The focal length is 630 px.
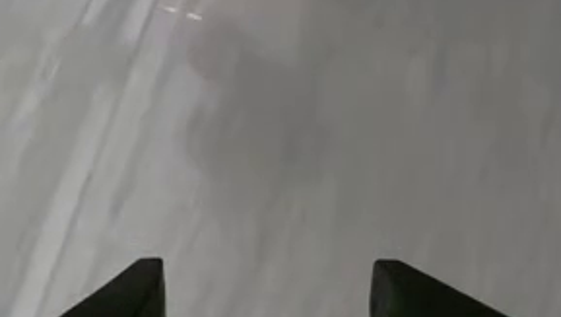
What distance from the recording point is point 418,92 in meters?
0.346

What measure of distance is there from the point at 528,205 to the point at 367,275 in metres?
0.094

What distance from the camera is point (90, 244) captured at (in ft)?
0.929

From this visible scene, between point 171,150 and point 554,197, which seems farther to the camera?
point 554,197

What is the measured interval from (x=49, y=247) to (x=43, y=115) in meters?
0.067

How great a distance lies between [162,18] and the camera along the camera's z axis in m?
0.330

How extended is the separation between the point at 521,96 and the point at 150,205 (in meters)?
0.207

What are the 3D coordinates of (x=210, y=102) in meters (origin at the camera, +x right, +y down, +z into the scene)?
(-0.037, -0.029, 0.320)

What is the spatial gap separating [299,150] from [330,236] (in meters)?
0.046

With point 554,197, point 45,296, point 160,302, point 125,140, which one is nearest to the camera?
point 160,302

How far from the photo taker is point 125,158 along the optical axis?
0.300 m

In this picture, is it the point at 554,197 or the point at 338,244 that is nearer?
the point at 338,244

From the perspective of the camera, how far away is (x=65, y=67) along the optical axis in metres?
0.310

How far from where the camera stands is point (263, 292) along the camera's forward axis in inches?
11.53

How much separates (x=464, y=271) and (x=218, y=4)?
7.29 inches

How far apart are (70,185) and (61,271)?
0.135ft

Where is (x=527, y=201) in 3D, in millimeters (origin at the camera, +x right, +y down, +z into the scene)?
(123, 22, 337)

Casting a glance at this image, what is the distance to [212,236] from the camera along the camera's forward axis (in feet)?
0.974

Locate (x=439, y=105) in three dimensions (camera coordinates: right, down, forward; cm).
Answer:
(8.2, -2.7, 34.6)

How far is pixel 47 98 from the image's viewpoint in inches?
11.92

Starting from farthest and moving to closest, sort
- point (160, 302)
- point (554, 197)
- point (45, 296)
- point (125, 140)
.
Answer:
point (554, 197), point (125, 140), point (45, 296), point (160, 302)

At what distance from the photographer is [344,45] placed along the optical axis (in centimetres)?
34.7

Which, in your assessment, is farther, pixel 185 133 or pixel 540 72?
pixel 540 72
